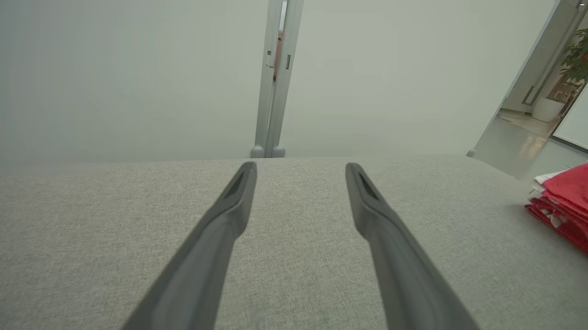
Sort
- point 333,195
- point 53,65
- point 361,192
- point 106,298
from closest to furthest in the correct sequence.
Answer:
point 361,192 → point 106,298 → point 333,195 → point 53,65

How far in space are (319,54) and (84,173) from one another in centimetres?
54.7

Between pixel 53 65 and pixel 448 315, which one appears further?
pixel 53 65

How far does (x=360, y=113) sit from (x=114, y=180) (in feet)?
2.166

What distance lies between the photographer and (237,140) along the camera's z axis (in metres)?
0.644

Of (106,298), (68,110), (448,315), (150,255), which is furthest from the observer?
(68,110)

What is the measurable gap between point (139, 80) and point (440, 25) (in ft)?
2.746

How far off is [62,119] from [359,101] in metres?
0.766

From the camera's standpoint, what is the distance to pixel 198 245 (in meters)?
0.065

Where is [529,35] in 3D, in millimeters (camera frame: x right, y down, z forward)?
(877, -458, 800)

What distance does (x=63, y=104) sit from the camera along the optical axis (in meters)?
0.464

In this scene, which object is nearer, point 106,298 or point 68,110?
point 106,298

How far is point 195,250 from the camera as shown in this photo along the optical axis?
0.063m

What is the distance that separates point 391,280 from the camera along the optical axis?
0.061 metres

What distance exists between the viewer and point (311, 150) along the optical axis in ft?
2.451

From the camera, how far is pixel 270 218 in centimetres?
24.0

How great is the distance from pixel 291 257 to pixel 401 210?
17.0cm

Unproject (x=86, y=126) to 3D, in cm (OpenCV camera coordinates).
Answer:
(-48.7, -7.0, 50.0)

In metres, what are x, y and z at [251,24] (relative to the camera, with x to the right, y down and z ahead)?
(-0.103, -0.304, 0.508)

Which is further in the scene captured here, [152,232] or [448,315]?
[152,232]

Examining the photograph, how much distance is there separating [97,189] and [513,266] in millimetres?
472

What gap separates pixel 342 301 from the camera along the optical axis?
0.175 meters

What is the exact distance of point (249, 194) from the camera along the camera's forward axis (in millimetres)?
90
